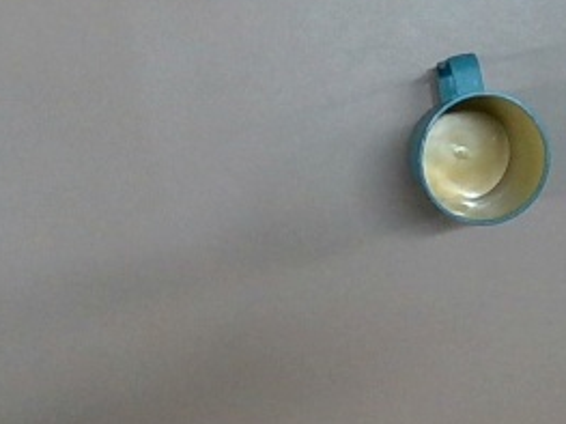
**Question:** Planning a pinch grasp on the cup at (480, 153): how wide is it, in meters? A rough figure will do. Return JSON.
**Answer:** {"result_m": 0.09}

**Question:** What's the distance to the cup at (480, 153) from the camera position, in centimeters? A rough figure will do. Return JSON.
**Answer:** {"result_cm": 61}

